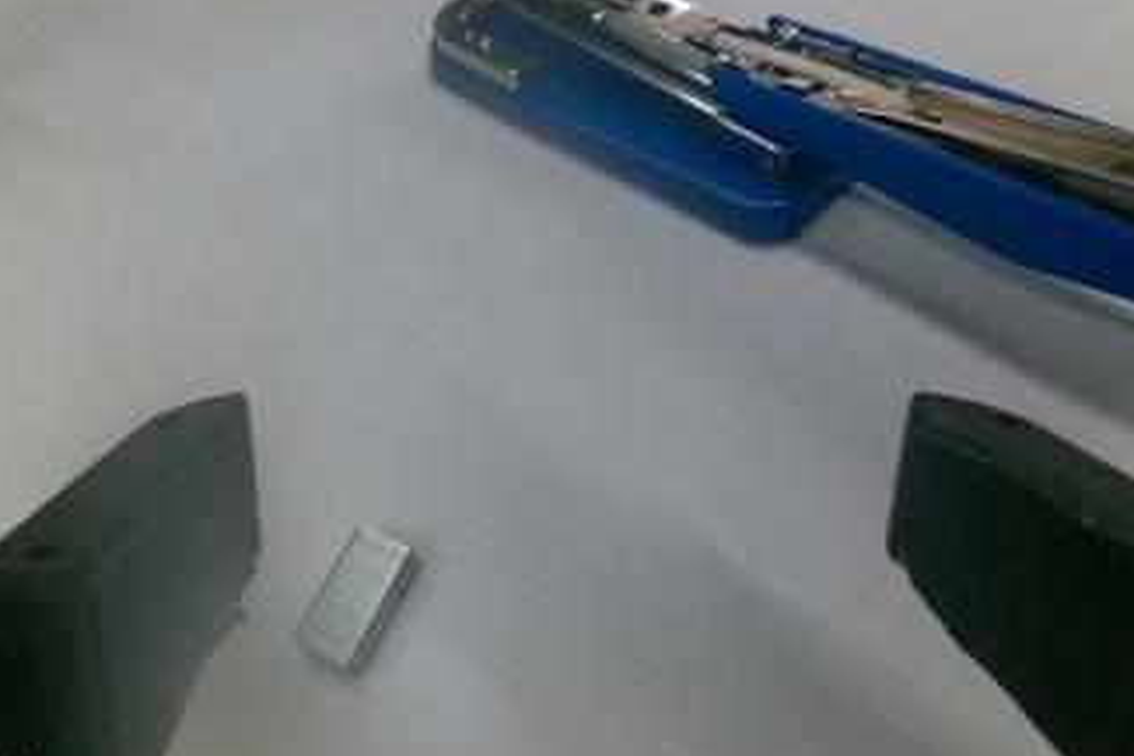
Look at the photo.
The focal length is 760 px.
Looking at the picture, what's the actual width of the staples (inches)? Leave out the unit.
0.5

real length of the staples (inches)? Leave out the unit.
1.0

